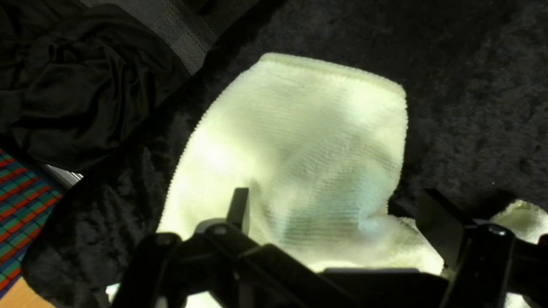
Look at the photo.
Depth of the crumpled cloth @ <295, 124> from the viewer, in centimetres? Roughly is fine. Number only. 16
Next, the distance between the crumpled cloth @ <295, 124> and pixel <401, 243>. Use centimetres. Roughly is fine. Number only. 8
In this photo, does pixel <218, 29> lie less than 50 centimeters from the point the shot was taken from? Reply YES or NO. NO
